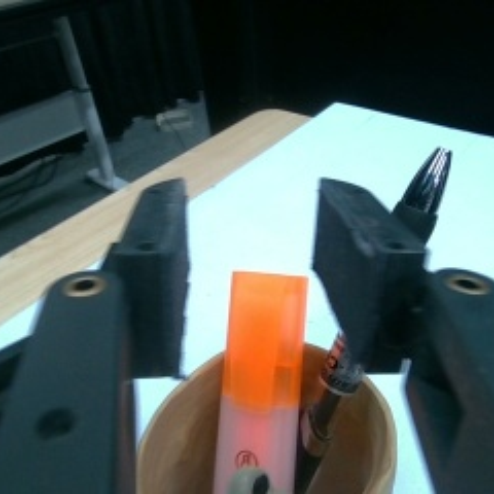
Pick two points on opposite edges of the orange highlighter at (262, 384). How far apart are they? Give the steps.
True size: about 2.3 cm
Endpoints: (223, 381), (299, 387)
Size in the image = sqrt((299 - 223)^2 + (387 - 381)^2) = 76 px
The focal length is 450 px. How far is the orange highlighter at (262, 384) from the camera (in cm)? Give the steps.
Distance from the camera = focal length * true size / size in the image = 450 * 2.3 / 76 = 13.6 cm
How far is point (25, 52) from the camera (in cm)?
146.8
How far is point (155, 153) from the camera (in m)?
1.96
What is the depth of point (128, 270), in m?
0.08
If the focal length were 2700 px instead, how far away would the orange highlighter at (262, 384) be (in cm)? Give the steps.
Distance from the camera = focal length * true size / size in the image = 2700 * 2.3 / 76 = 81.7 cm
